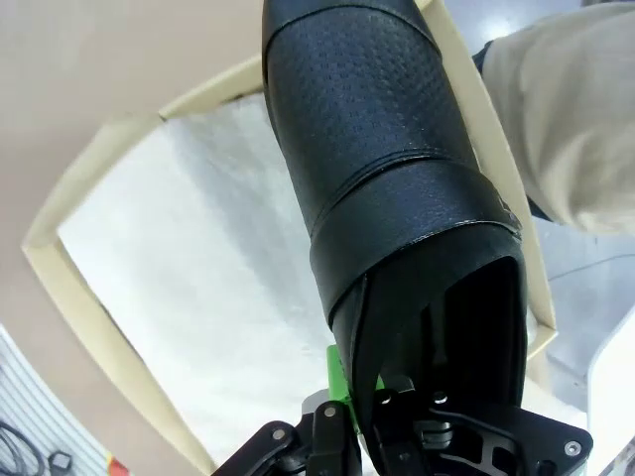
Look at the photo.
Q1. camera to pixel (546, 226) distance pls
(Unit: cm) Leave out the unit.
A1. 142.3

Q2. Checking: how far is pixel (14, 216) from my camera right now? (Unit: cm) Leave out the unit.
A2. 29.3

Q3. Pixel (100, 35) or pixel (371, 289), which one's closer?
A3. pixel (371, 289)

Q4. how about pixel (322, 155), is it farther than 18 centimeters from the camera
A4. no

Q5. Check whether the distance from the camera to pixel (388, 283) exceeds 6.5 centimeters.
A5. yes

Q6. I want to know how far pixel (416, 95) is from the camera. (Unit: cm) Leave out the unit.
A6. 10.3

Q7. I need the actual distance from pixel (416, 95) to pixel (14, 216), not the on-screen one. (Unit: cm) Leave out the unit.
A7. 41.4

